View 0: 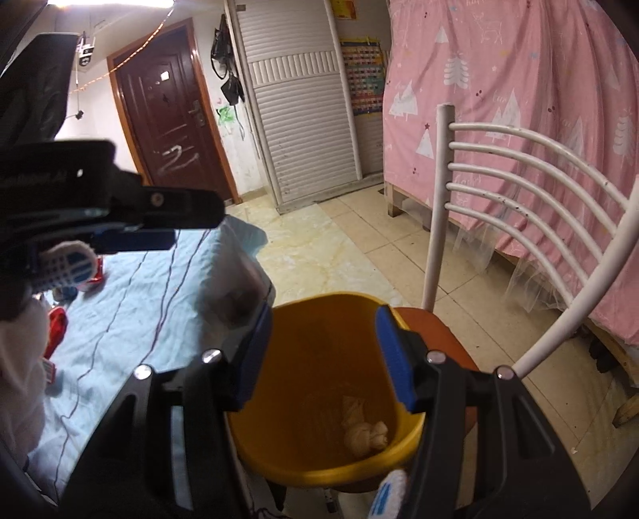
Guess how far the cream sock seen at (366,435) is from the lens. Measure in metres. 0.30 metres
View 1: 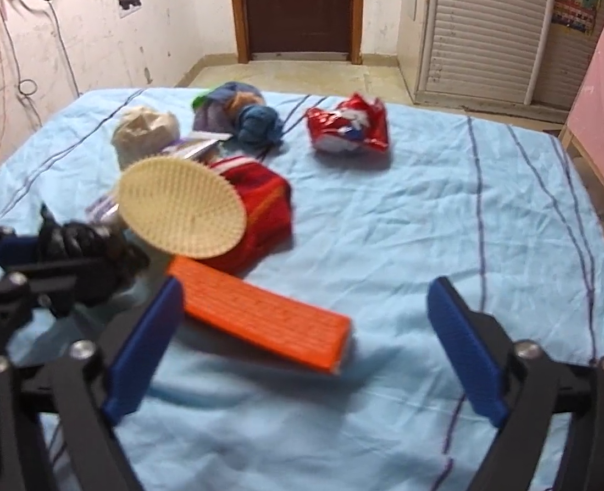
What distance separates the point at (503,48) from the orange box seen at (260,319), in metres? 1.98 metres
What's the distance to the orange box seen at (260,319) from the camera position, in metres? 0.14 metres
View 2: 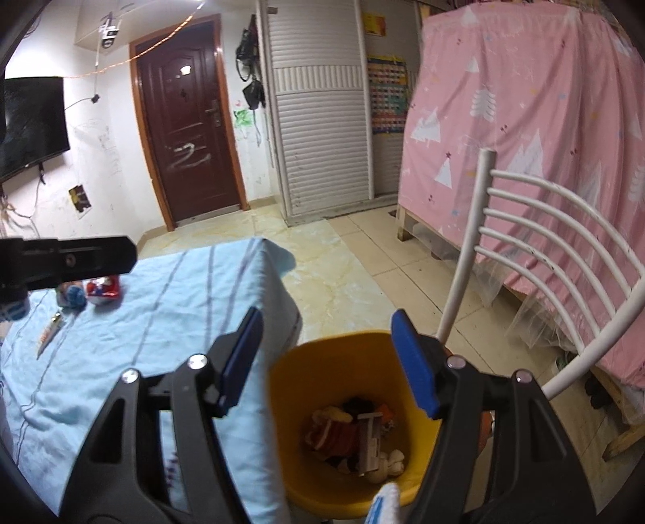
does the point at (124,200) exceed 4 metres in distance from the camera nope
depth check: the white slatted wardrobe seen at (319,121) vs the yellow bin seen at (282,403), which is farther the white slatted wardrobe
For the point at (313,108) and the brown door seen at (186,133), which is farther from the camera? the brown door seen at (186,133)
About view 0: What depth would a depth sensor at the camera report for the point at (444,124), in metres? 0.33 metres
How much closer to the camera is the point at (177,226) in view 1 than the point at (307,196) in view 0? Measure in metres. 1.79 metres
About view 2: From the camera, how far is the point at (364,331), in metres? 0.31 metres
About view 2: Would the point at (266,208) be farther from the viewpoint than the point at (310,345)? yep
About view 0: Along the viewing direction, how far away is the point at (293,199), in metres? 1.95 metres
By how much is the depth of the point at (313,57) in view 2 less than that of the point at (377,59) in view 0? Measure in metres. 0.22 metres
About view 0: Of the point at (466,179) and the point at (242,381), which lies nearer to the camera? the point at (242,381)
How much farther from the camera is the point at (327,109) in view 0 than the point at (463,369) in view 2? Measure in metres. 1.58 metres
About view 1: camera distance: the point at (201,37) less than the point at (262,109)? nope
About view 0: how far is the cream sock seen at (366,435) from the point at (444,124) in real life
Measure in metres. 0.51 metres
